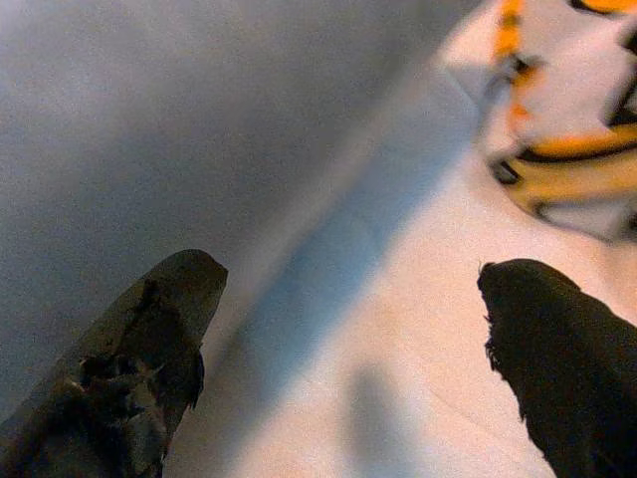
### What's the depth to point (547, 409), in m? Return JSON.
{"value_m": 0.074}

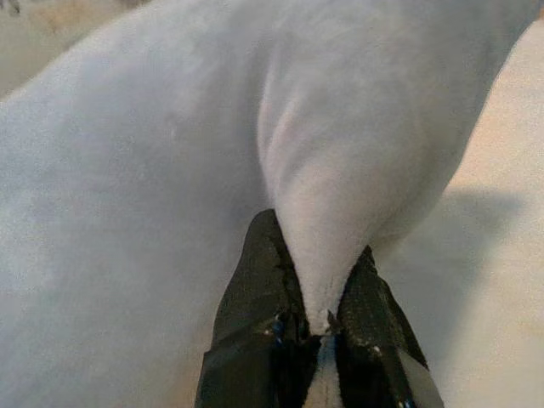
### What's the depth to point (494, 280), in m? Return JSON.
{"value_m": 0.248}

